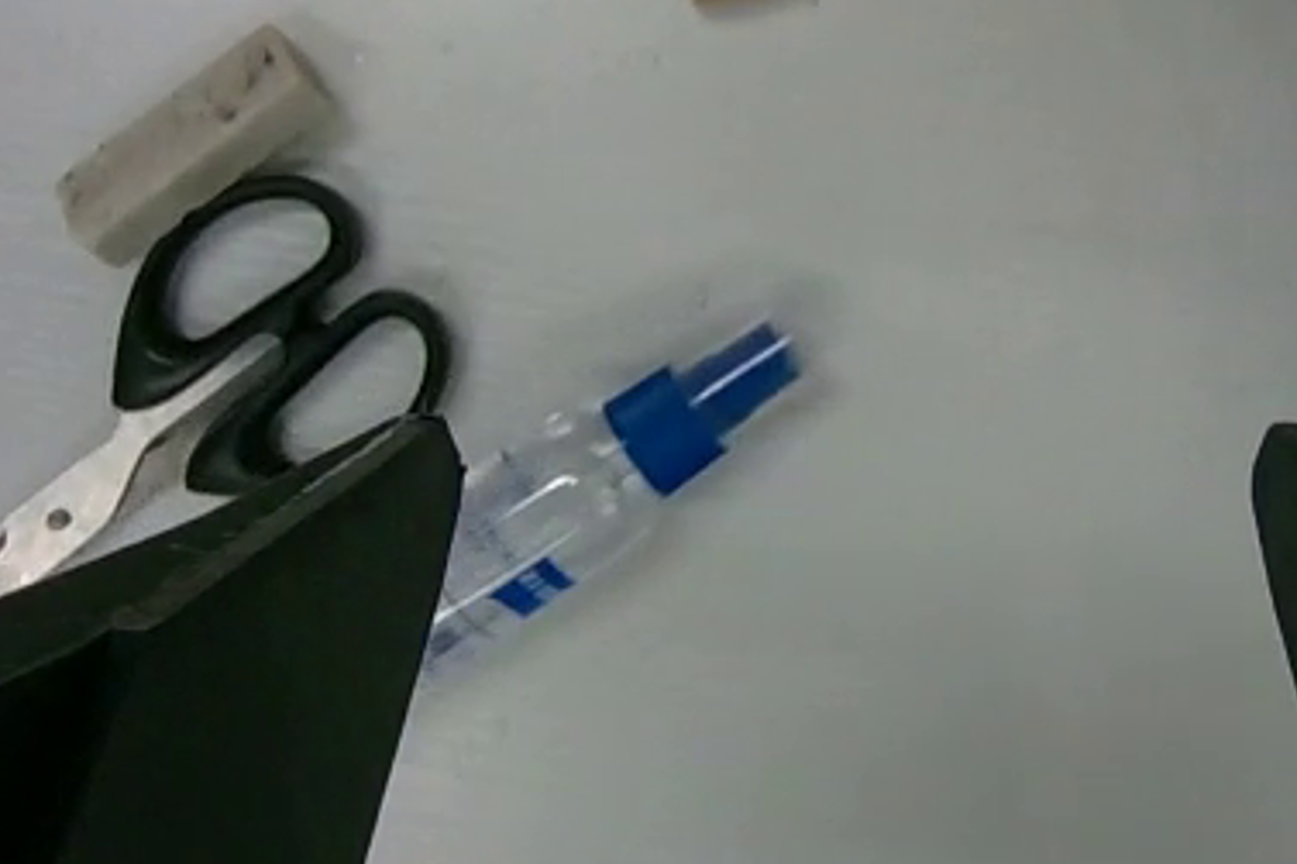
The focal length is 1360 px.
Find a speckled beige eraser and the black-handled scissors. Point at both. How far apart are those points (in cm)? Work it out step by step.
Speckled beige eraser: pixel (259, 98), depth ~ 26.3 cm
Black-handled scissors: pixel (228, 380), depth ~ 27.7 cm
Offset in the image plane ~ 5.8 cm
Depth offset = 27.7 - 26.3 = 1.4 cm
Straight-line distance = sqrt(offset in the image plane**2 + depth offset**2) = sqrt(5.8**2 + 1.4**2) = 6.0 cm
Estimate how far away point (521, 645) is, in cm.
29.0
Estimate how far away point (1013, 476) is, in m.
0.299
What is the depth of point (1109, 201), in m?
0.299
